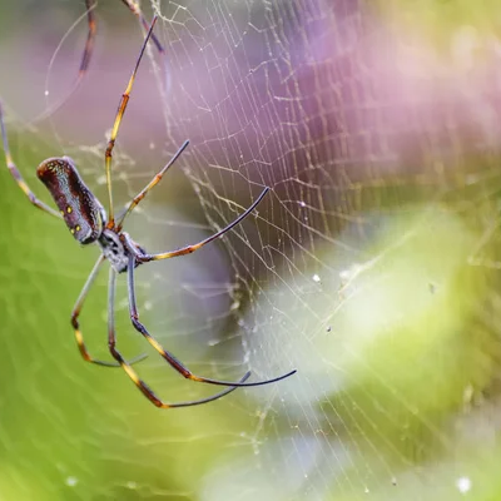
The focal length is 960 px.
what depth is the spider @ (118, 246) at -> 217 mm or so.
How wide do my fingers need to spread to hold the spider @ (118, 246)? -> Best guess: 49 mm.
